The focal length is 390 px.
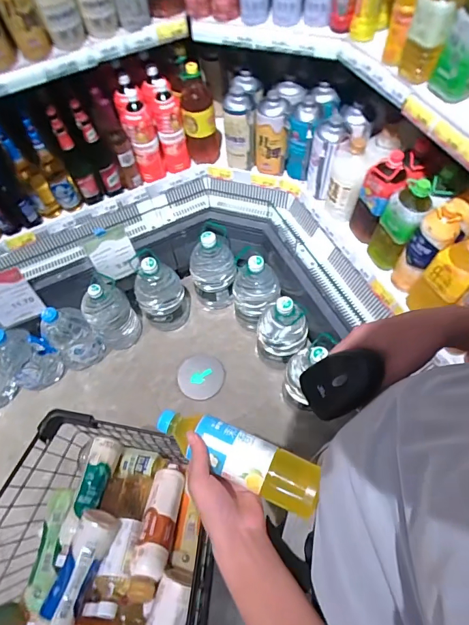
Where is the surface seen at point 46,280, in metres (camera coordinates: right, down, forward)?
(-0.717, -0.121, 1.487)

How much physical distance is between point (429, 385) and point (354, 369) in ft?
0.320

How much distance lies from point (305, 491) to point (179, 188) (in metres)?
1.339

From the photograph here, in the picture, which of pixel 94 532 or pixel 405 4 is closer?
pixel 94 532

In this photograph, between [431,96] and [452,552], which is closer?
[452,552]

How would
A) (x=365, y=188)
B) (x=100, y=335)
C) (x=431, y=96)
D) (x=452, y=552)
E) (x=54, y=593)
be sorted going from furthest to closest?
(x=100, y=335), (x=365, y=188), (x=431, y=96), (x=54, y=593), (x=452, y=552)

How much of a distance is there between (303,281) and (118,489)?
0.904 metres

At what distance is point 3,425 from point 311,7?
6.213 feet

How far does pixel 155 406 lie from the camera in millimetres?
1452

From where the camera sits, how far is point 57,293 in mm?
1394

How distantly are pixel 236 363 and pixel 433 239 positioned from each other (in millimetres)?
847

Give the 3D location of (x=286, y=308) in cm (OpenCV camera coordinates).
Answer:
(16.7, -1.2, 125.0)

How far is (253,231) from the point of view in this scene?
1.515m

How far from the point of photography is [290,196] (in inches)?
61.74

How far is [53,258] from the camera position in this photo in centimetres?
144.9

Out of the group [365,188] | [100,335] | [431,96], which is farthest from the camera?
[100,335]

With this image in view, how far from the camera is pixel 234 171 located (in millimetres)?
1565

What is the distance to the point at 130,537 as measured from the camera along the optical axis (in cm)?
69.0

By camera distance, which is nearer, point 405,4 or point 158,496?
point 158,496

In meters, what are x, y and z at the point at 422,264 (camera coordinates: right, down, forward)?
(0.511, -0.131, 1.065)

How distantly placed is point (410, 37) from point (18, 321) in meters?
1.470

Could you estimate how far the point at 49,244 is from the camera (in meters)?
1.406

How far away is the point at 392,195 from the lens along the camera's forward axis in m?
1.089
